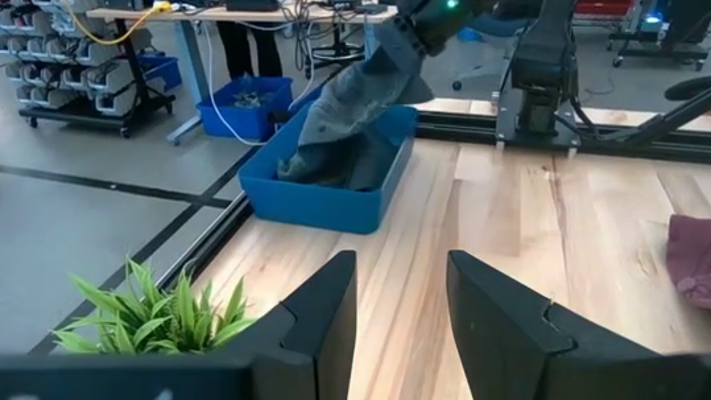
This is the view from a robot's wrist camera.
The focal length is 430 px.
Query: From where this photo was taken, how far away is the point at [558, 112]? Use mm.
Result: 669 millimeters
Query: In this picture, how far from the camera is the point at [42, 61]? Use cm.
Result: 264.3 centimeters
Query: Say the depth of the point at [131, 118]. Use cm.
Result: 278.3 centimeters
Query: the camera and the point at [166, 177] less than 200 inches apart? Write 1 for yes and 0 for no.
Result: 1
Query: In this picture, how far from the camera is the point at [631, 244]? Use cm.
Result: 48.2 centimeters
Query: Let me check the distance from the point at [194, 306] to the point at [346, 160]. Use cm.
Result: 33.5 centimeters
